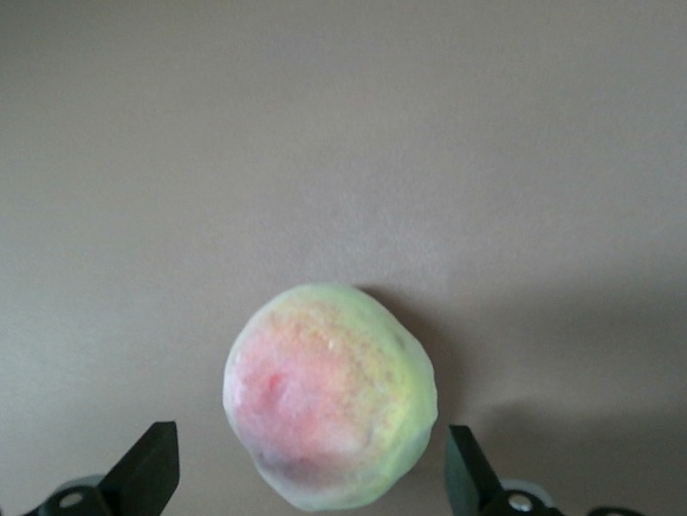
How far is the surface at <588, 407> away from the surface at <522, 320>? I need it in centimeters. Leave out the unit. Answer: 4.1
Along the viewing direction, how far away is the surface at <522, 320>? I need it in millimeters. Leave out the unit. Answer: 184
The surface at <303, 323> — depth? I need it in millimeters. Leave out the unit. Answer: 157
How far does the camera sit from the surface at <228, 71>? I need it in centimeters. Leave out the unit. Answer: 23.7
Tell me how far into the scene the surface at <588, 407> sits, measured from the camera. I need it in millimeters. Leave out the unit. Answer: 174
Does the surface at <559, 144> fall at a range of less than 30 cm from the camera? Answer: yes
